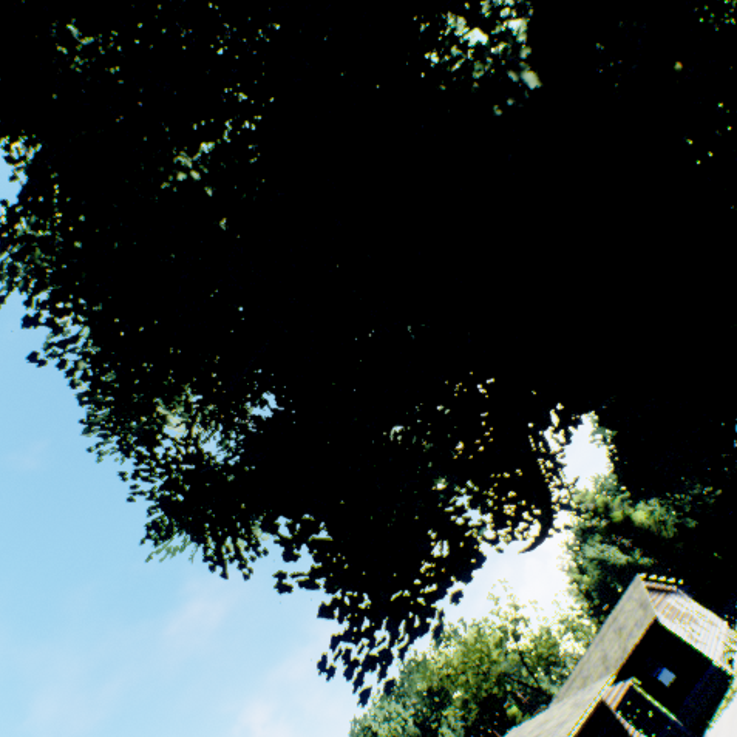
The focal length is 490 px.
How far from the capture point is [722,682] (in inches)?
1198

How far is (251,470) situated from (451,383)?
618 cm

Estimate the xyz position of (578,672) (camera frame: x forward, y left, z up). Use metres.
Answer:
(35.96, -15.19, -22.33)

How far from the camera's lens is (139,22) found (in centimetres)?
1158

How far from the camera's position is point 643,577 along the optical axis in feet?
120

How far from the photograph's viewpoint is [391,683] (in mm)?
10792

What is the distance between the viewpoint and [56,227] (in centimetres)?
1587

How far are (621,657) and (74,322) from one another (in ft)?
116

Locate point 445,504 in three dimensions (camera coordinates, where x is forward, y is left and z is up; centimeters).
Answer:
(1451, -220, -404)

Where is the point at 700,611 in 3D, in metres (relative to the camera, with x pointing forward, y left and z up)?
(36.65, -24.09, -17.83)

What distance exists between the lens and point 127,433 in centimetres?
2173

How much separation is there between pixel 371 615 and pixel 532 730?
1637cm

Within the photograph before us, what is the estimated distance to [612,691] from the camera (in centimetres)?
2569

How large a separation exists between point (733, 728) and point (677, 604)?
15.2m

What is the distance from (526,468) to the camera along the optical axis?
41.2 feet

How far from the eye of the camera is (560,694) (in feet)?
121

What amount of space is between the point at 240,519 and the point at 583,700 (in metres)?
18.8
